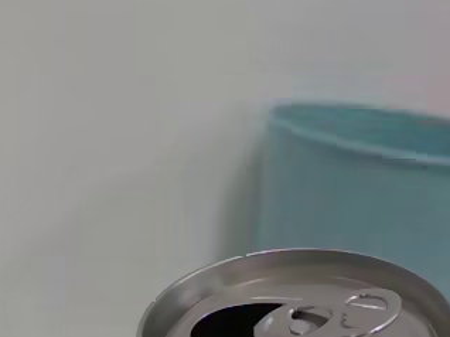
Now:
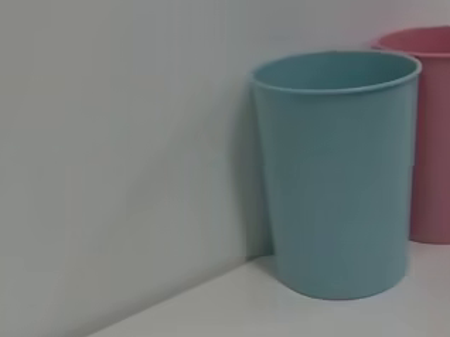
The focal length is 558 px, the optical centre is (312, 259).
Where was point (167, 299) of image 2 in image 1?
out of view
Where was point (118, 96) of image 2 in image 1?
[63, 97]
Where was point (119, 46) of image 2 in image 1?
[83, 24]
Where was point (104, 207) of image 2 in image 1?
[2, 251]
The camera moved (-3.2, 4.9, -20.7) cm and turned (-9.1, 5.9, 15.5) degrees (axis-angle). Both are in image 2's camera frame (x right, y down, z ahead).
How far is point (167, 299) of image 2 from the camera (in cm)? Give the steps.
Match in image 1: out of view, so can't triangulate
Depth: about 61.4 cm
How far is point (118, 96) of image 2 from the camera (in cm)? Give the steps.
Match in image 1: (63, 97)
Lens distortion: small
With the camera's turn undone = (63, 97) rotated by (9.1, -5.9, -15.5) degrees = (-77, 75)
Shift in x = -77 - 118 = -195 px
Pixels from centre = -77 - 312 = -389 px
Depth = (focal length * move right - pixels from centre * move ahead) / shift = (558 * (-3.2) - (-389) * (-20.7)) / (-195) = (-1785.6 - 8052.3) / (-195) = -9837.9 / (-195) = 50.5 cm
